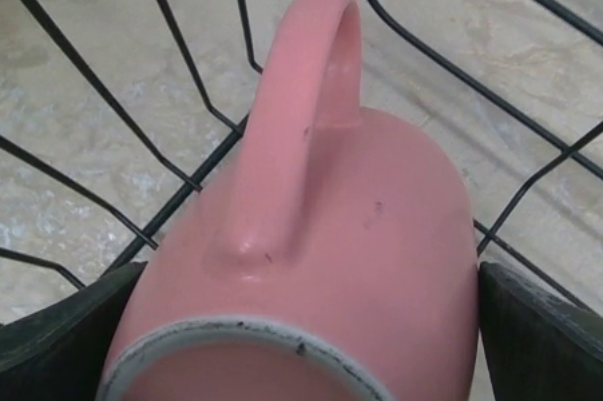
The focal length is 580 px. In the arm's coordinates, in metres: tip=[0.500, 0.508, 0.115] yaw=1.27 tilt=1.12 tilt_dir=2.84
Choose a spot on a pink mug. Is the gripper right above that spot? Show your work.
Pink mug: pixel (296, 337)
Going straight down, the gripper lands at: (315, 270)
Error right in the image ≈ -0.003 m
Error up in the image ≈ -0.019 m
Image right, in the arm's axes = (cos(yaw), sin(yaw)) = (cos(1.27), sin(1.27)) = (0.296, 0.955)
Image up, in the arm's axes = (-sin(yaw), cos(yaw)) = (-0.955, 0.296)
Move = error right × image right + error up × image up = -0.003 × (0.296, 0.955) + (-0.019) × (-0.955, 0.296) = (0.017, -0.008) m
Goal = tip + move = (0.500, 0.508) + (0.017, -0.008) = (0.517, 0.500) m
Distance to move = √(0.017² + (-0.008)²) = 0.019 m
Lined up (within 0.02 m)? 0.019 < 0.02, so yes
